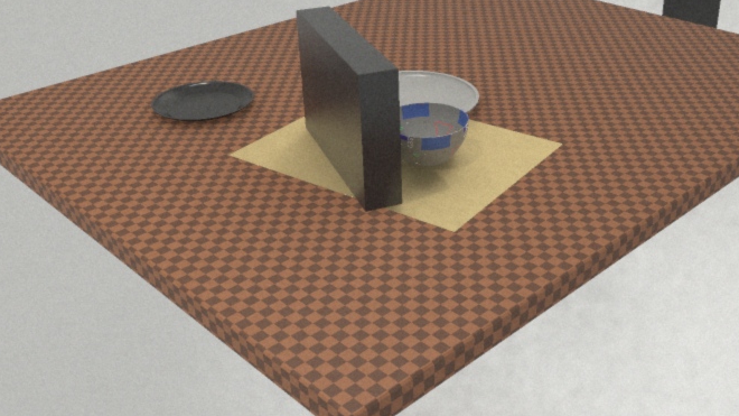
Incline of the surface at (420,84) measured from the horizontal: 2 degrees
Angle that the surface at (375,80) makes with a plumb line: 0 degrees
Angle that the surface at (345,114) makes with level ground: 90 degrees
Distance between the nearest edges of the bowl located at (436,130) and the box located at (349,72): 1.9 cm
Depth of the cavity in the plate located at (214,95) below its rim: 1.0 cm
